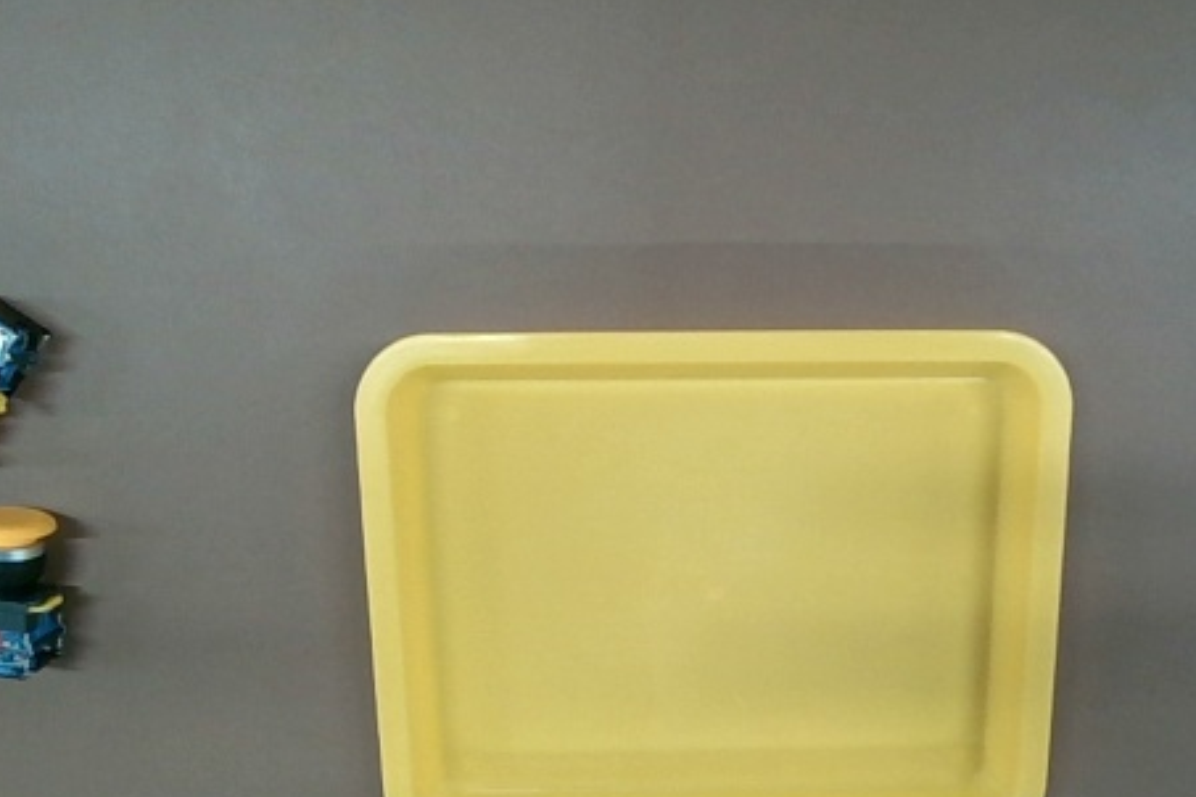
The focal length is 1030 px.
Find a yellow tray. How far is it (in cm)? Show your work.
Location: (714, 589)
Endpoints: (370, 596), (1057, 596)
Apparent size = 1057 - 370 = 687 px
Real size ≈ 33.0 cm
Depth = focal length × real size / apparent size = 1030 × 33.0 / 687 = 49.5 cm
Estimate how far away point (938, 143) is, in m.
0.477
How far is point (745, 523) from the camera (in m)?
0.509
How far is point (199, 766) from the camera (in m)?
0.530
